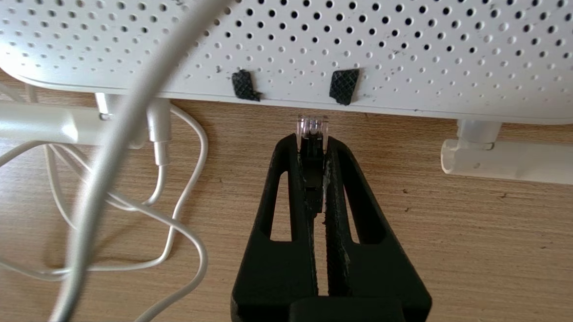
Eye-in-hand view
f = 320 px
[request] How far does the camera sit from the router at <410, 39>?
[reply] Looks like 9 cm.
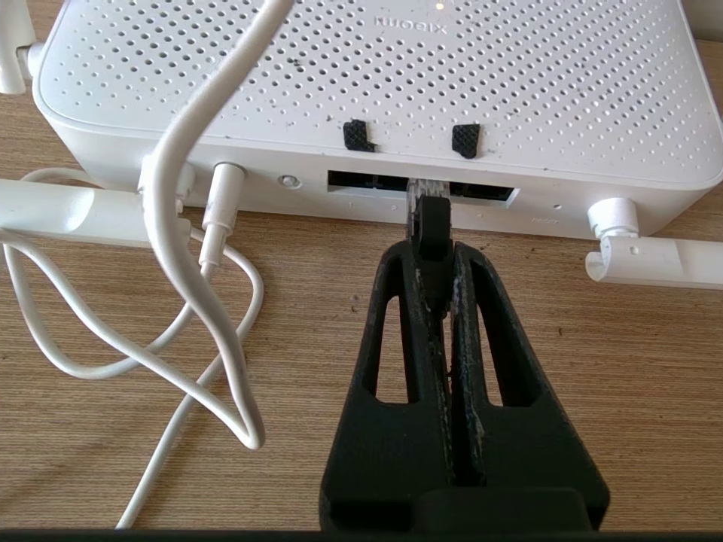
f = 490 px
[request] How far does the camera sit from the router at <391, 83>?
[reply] Looks like 15 cm.
